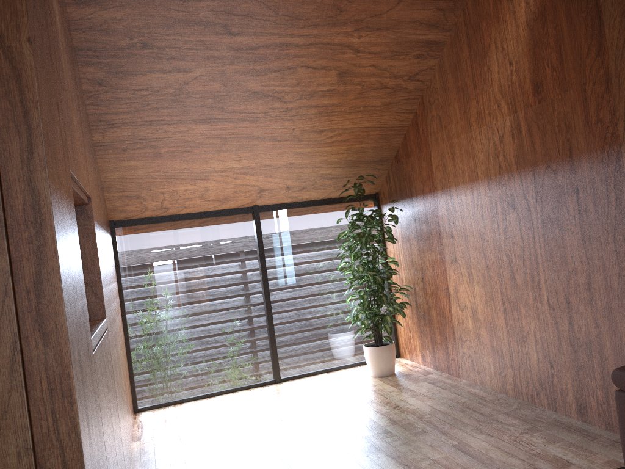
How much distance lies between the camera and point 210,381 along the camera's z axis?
456 cm

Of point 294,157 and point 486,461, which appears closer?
point 486,461

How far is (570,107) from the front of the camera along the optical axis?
2776 millimetres

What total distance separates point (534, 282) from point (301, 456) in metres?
1.68

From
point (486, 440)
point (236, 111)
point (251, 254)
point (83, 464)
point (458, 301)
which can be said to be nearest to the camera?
point (83, 464)

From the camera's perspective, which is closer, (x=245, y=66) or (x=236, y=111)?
(x=245, y=66)

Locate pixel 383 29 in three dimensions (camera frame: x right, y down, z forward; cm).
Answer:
(40, -135, 350)

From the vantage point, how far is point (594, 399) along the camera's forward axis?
113 inches

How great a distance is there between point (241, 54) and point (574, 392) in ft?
9.12

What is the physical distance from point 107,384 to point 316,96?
2.36 metres

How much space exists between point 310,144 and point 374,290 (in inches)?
51.5

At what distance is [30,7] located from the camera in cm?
156

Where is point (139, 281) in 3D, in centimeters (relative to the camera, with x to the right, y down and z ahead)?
(-149, 36, 443)

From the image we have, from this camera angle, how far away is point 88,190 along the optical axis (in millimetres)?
2757

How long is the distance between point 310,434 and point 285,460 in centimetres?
37

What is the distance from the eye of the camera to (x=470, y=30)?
348 cm

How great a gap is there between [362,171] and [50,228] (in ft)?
11.4

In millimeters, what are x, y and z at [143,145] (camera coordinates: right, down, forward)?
(-1243, -641, 3772)

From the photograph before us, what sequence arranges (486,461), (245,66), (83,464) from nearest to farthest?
(83,464), (486,461), (245,66)

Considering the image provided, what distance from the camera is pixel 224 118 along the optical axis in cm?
377

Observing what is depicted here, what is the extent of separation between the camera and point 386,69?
381cm

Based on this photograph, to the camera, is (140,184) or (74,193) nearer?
(74,193)

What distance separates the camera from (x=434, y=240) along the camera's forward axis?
4224 mm
